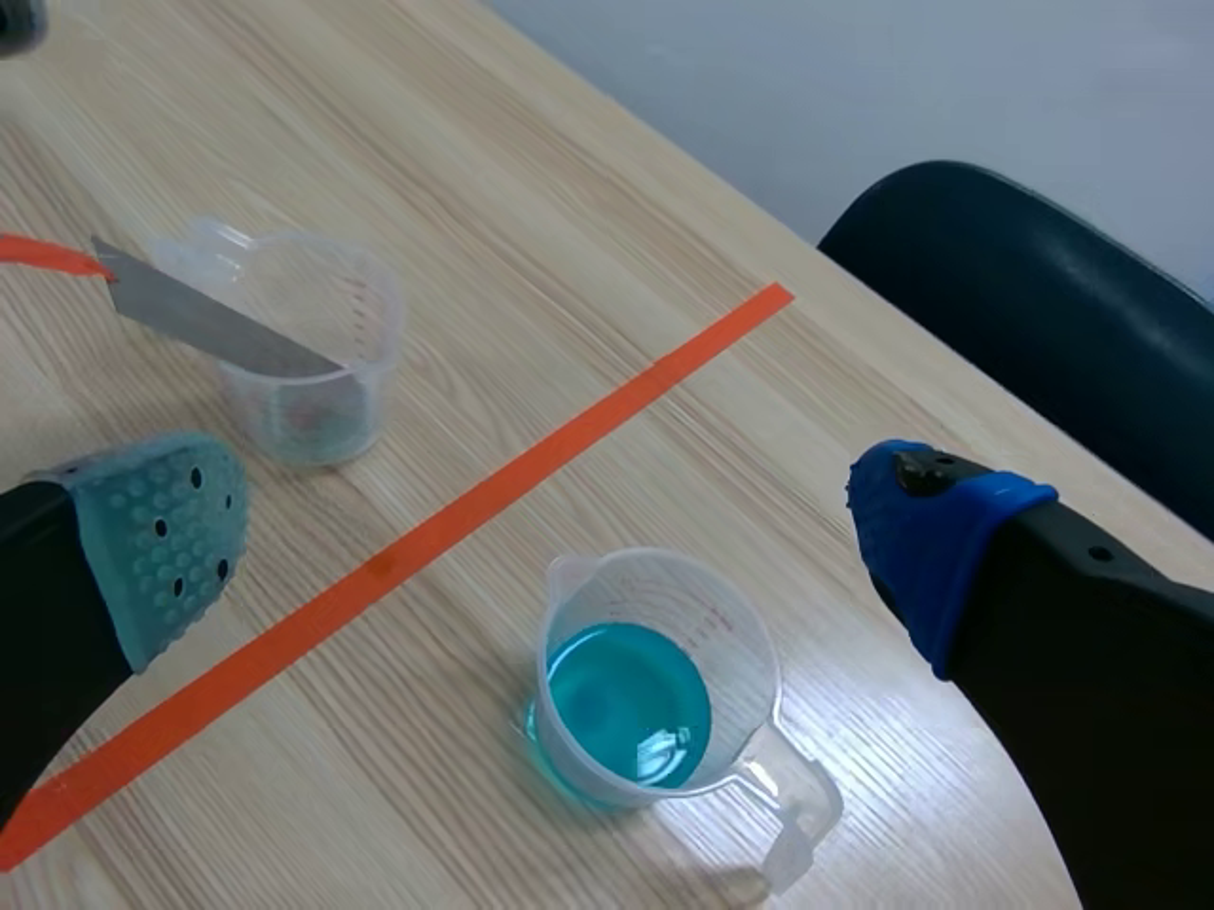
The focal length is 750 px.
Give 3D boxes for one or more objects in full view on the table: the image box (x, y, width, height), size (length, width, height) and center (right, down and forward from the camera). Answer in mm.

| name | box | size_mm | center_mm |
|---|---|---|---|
| clear plastic measuring cup | [527, 548, 315, 345] | [160, 87, 83] | [41, 112, 312] |
| clear plastic measuring cup | [152, 218, 252, 248] | [117, 88, 84] | [-153, -53, 374] |

